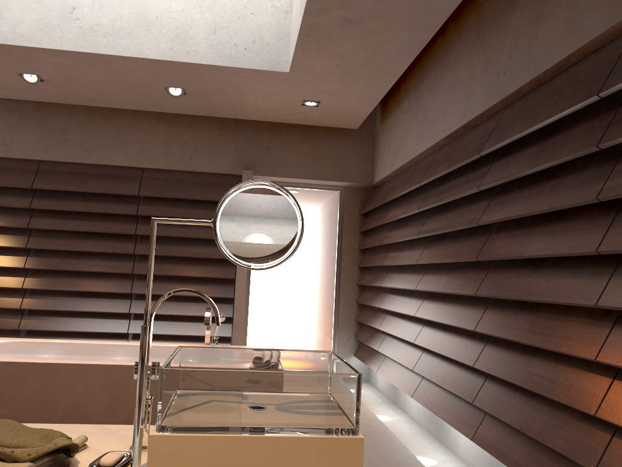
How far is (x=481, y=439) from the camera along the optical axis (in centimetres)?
273

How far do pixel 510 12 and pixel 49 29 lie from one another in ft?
9.99

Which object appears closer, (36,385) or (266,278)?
(36,385)

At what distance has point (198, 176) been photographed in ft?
17.9

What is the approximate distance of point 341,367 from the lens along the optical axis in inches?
51.0

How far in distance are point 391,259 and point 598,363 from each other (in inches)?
103

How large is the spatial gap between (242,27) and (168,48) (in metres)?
0.56

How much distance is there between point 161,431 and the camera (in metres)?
1.05

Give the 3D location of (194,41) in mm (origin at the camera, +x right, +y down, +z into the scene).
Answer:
(-847, -1393, 3903)

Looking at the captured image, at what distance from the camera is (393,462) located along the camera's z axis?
3007 millimetres

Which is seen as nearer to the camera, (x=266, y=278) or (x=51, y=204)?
(x=51, y=204)

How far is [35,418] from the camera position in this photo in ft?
8.97

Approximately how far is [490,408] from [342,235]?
3.32m

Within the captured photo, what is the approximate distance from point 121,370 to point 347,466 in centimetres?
203

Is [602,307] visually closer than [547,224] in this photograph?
Yes

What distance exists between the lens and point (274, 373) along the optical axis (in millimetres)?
1087

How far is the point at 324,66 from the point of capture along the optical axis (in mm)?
3835

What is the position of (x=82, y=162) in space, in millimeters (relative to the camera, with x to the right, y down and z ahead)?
(-2232, -697, 5257)

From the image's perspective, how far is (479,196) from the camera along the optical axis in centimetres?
313

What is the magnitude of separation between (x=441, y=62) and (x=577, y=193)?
2.03 m

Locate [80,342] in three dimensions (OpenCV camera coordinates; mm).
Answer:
(-1526, 718, 3566)

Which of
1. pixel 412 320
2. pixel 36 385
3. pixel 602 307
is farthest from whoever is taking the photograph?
pixel 412 320

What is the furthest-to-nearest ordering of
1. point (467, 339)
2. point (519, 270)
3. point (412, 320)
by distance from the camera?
point (412, 320)
point (467, 339)
point (519, 270)
